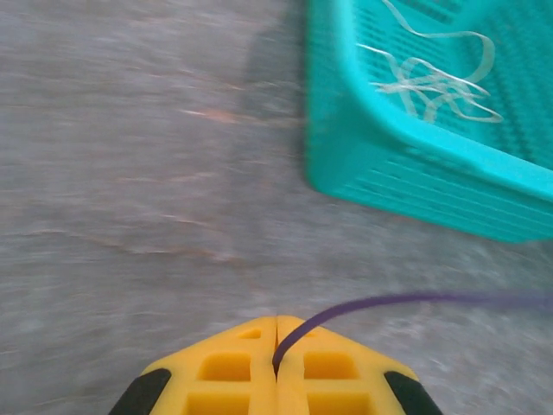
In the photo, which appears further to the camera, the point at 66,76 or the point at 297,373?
the point at 66,76

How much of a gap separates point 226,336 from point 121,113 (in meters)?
0.177

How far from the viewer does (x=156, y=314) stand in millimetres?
165

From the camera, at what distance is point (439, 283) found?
9.47 inches

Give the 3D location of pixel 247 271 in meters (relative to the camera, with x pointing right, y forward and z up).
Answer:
(-0.014, 0.192, -0.036)

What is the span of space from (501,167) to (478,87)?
0.891ft

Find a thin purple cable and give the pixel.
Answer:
[406,299]

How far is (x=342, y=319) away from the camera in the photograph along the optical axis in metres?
0.200

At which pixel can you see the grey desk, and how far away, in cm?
[130,173], 19.3 cm

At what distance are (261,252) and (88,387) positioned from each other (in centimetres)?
10.5

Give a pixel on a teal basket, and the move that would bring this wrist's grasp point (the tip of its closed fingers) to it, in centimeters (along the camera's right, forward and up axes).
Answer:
[415,173], offset (7.3, 8.3, 5.3)

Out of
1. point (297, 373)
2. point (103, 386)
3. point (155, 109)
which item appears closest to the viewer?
point (297, 373)

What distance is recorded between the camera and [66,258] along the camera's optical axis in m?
0.162

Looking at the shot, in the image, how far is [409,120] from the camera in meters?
0.131

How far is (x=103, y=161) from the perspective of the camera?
0.190 m

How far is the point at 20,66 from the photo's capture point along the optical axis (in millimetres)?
197

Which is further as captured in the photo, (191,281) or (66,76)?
(66,76)

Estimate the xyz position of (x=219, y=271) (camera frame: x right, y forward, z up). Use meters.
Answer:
(-0.029, 0.186, -0.034)

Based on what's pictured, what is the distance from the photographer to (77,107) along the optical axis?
0.653ft

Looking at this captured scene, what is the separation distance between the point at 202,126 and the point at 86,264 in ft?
0.367
